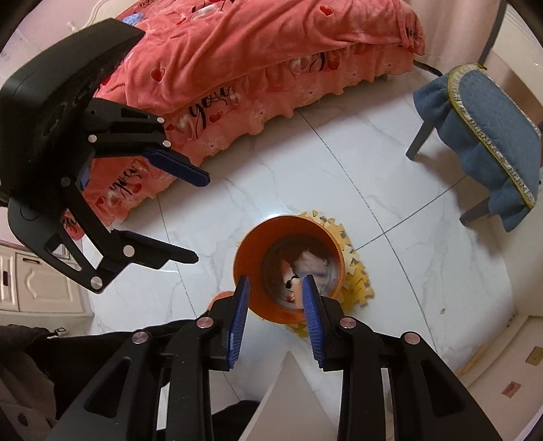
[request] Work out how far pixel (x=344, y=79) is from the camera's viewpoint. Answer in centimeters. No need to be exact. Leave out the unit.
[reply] 72
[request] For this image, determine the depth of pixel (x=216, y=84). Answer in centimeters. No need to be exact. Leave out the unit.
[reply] 54
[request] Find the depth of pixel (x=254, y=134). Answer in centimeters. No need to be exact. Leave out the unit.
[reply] 84
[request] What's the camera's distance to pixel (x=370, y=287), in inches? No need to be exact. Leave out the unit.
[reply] 26
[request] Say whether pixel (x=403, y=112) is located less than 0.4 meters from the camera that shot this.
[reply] no
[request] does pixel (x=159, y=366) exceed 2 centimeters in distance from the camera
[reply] yes
